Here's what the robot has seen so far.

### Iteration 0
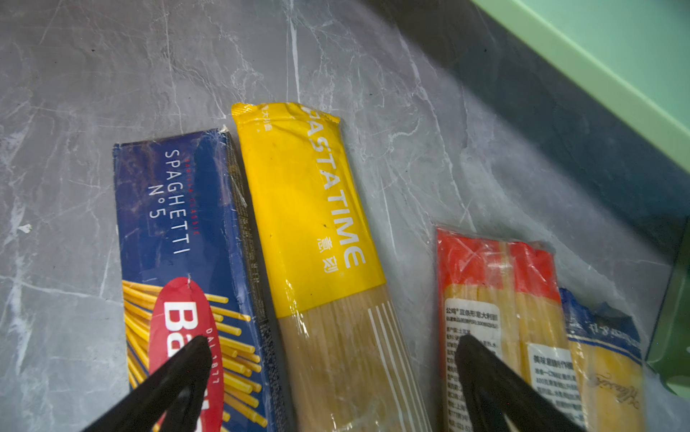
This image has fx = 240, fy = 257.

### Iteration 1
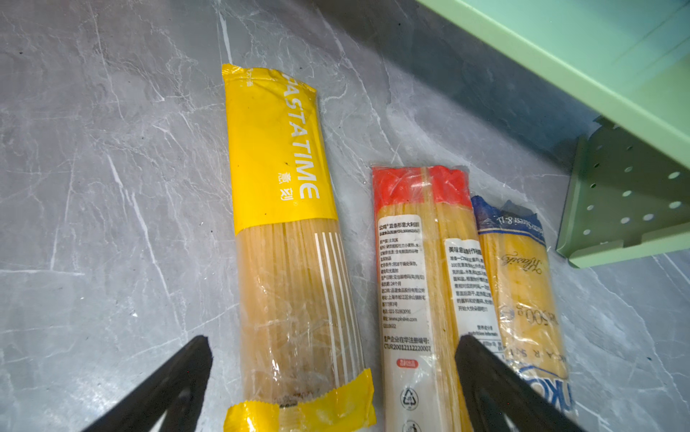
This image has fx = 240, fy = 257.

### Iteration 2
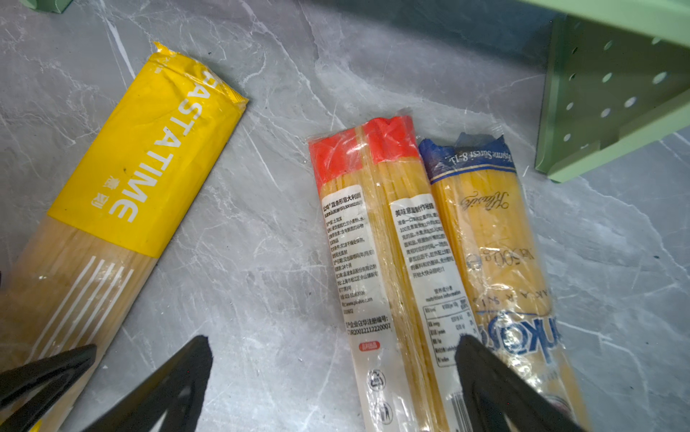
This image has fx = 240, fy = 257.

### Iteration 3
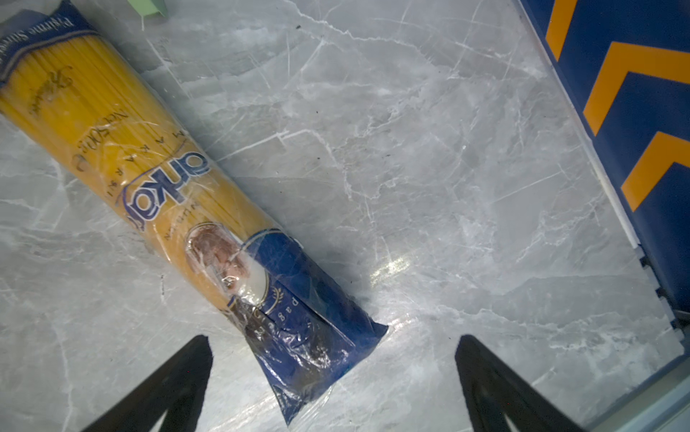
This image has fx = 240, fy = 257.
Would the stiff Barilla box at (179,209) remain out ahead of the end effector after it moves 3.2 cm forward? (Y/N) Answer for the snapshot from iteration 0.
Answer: Y
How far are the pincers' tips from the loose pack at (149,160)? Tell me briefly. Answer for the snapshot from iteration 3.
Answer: The fingertips are 13.9 cm from the loose pack at (149,160).
